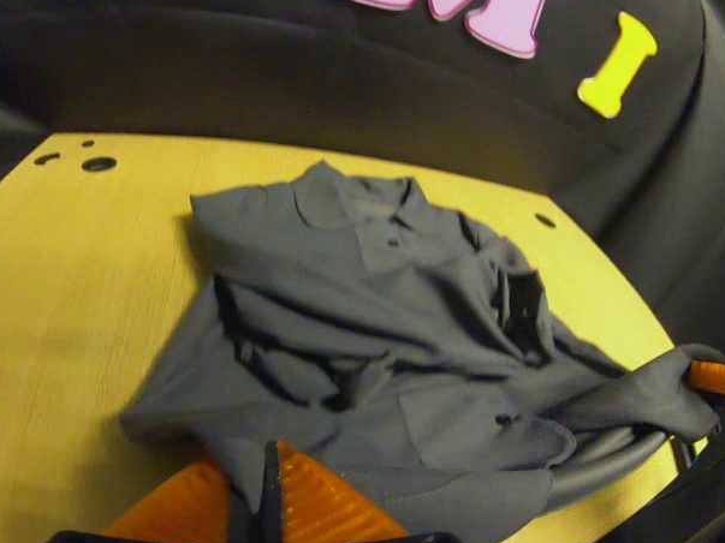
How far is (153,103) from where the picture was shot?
19.31 inches

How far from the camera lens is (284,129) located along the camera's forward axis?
23.87 inches

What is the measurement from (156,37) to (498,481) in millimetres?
670

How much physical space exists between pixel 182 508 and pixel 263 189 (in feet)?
1.487

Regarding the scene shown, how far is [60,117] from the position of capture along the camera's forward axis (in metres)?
0.440

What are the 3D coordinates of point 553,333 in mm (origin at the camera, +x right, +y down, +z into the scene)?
(237, 80, 422)

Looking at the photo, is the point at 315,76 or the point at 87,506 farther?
the point at 315,76

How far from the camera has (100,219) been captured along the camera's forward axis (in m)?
0.360

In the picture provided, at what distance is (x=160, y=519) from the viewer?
0.232ft

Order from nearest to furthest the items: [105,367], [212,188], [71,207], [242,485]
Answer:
1. [242,485]
2. [105,367]
3. [71,207]
4. [212,188]

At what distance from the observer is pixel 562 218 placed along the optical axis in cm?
81.9

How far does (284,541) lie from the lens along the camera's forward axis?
0.236ft

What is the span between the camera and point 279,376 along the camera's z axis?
26.1cm

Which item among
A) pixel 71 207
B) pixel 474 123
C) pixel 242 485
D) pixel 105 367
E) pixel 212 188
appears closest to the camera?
pixel 242 485

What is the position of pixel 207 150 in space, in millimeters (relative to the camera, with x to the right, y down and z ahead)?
(-241, -227, 560)

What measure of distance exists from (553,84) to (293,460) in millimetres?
781

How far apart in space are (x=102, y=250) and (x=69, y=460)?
245mm

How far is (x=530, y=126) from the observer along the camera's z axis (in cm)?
67.8

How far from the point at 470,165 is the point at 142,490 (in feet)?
2.619

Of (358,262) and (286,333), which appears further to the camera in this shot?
(358,262)

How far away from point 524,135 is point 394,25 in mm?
369

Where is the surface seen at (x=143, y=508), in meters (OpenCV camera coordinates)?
(-0.055, 0.076, 0.074)
